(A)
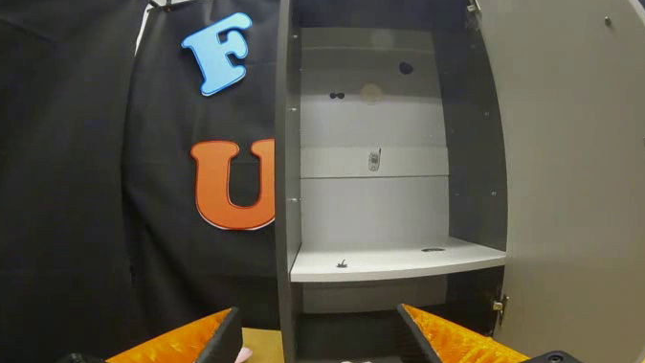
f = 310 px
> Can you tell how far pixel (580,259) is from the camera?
Looks like 0.263 meters.
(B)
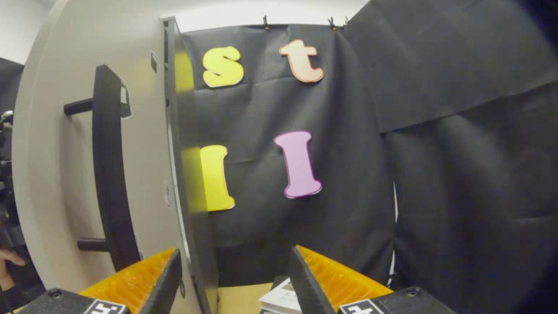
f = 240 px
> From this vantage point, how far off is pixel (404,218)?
The camera is 0.419 meters from pixel (404,218).
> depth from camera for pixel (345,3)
The camera is 0.725 meters from pixel (345,3).
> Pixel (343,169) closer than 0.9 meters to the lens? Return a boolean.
true
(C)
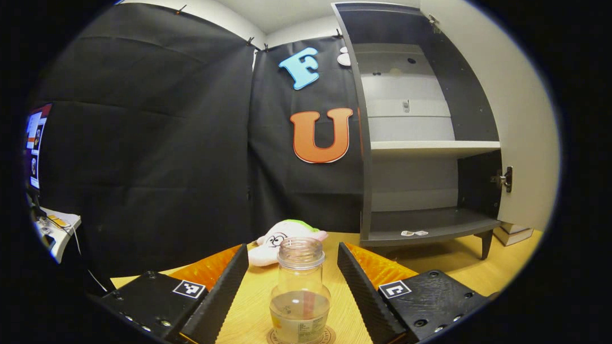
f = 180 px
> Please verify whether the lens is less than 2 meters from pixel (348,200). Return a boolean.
true
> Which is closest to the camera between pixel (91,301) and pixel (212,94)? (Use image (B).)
Pixel (91,301).
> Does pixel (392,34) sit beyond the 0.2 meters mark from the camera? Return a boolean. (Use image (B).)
true
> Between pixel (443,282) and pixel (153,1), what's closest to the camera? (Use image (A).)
I'd say pixel (443,282).
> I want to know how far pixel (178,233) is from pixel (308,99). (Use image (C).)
The distance is about 1.093 meters.
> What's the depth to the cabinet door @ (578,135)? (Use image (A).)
That's 0.272 meters.
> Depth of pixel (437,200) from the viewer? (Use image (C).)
Pixel (437,200) sits about 0.520 meters away.
